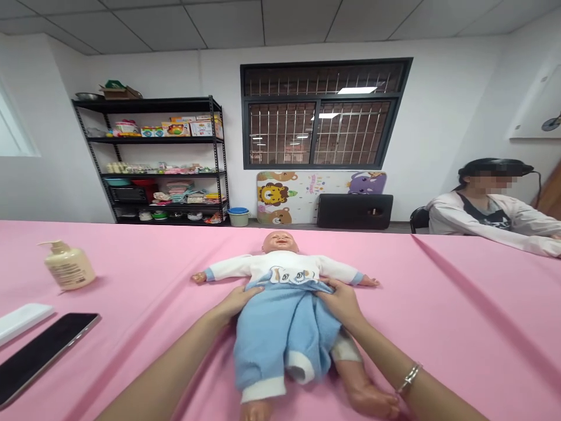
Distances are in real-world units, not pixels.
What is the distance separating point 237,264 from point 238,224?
1908 mm

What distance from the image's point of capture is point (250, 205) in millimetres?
2382

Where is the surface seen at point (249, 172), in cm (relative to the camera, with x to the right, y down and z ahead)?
(-39.8, -61.6, 225.6)

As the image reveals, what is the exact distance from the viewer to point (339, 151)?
2.672 meters

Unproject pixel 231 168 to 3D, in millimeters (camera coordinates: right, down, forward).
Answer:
(-612, -690, 2224)

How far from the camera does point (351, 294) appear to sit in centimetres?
36.6

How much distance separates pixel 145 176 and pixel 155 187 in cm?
23.7

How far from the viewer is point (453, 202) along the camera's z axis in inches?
47.33

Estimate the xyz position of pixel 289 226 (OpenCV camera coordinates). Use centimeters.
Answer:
(10.6, 28.2, 256.1)

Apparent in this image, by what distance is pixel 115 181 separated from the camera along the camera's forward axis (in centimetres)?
214.3

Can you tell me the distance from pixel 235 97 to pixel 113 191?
2134 mm

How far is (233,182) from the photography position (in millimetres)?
2284

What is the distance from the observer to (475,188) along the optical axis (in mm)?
1141

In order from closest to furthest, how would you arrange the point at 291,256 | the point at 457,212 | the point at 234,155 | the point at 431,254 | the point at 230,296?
the point at 230,296
the point at 291,256
the point at 431,254
the point at 457,212
the point at 234,155

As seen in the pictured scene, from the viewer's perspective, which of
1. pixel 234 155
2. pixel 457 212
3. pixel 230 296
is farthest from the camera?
pixel 234 155

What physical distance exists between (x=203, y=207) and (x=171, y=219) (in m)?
0.540

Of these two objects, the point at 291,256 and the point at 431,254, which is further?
the point at 431,254

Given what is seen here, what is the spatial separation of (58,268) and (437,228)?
5.558 ft

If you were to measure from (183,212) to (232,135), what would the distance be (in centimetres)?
143.4

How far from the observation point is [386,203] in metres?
2.678

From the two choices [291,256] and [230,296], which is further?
[291,256]

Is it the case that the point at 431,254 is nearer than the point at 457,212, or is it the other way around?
the point at 431,254

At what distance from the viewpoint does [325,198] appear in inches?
100.74
